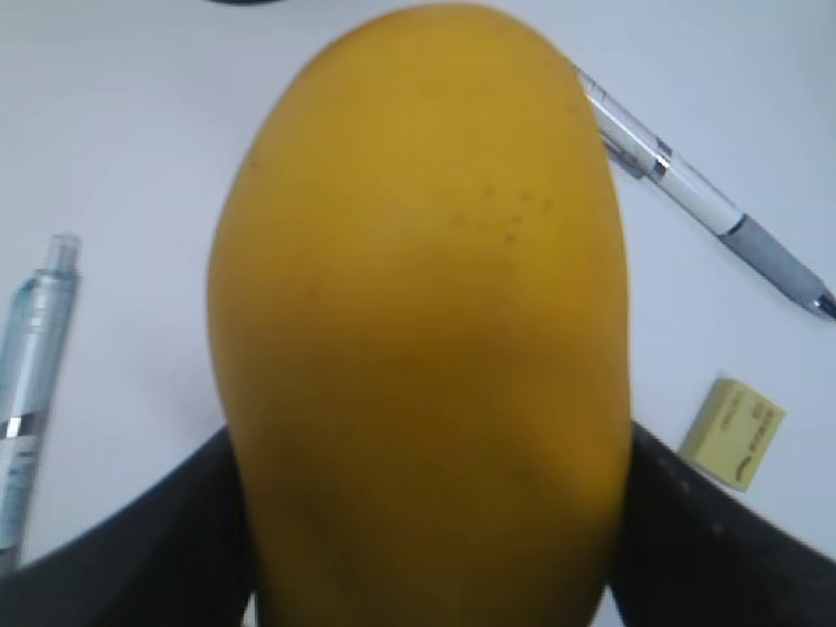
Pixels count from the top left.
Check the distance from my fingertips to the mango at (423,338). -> About 51 mm.
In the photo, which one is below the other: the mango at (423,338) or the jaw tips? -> The jaw tips.
